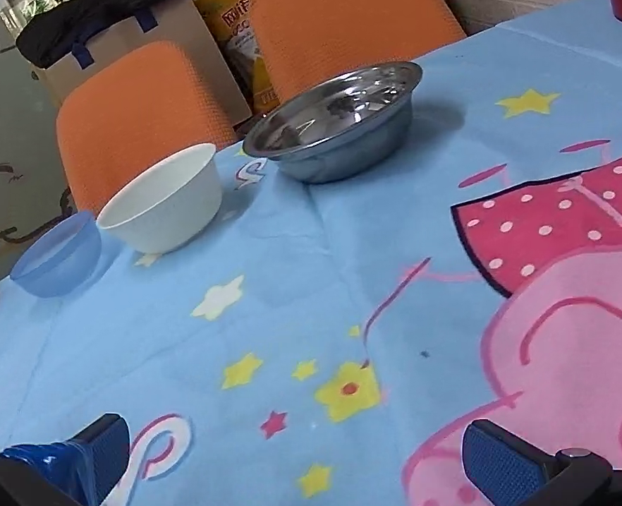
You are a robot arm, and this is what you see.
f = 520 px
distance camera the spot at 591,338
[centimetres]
17.1 centimetres
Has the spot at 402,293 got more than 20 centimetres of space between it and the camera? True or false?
true
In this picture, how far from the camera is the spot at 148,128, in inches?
37.0 inches
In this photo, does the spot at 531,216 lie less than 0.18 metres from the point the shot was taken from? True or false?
false
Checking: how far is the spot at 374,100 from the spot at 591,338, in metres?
0.276 metres
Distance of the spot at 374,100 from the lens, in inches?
15.6 inches
